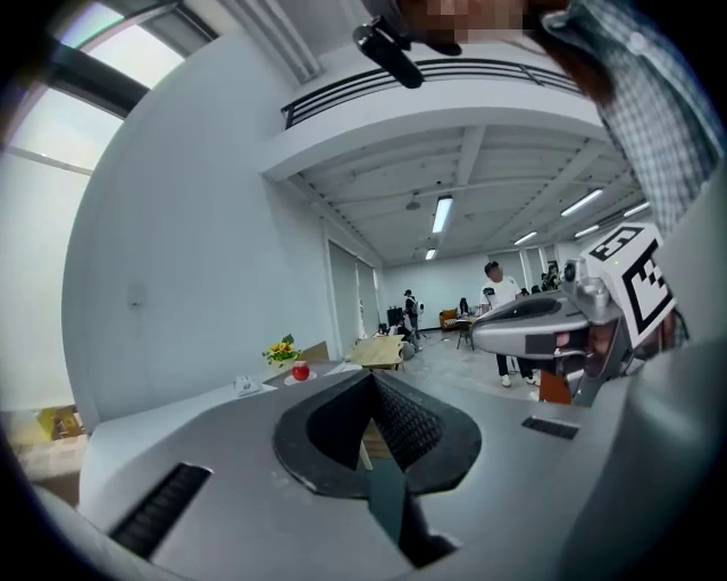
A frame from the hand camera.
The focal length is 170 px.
Question: Can you tell how far point (511,327) is from the camera?
Answer: 0.12m

Question: For this image, is the camera closer to point (230,310) or not, when compared with point (394,309)? (yes/no)
Answer: Yes

Question: Find the apple and give the pixel.
Answer: (299,371)

